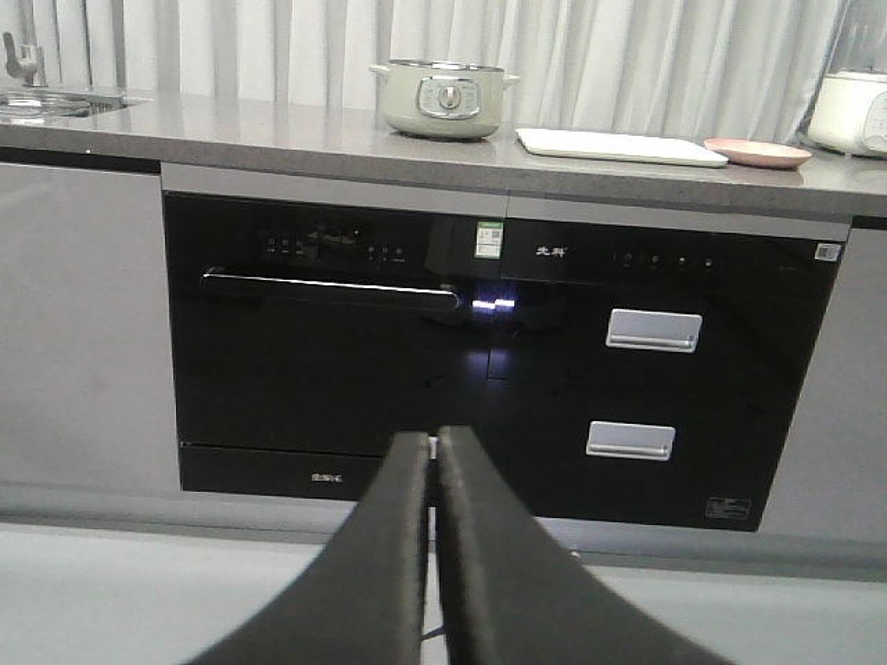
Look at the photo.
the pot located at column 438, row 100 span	0.23 metres
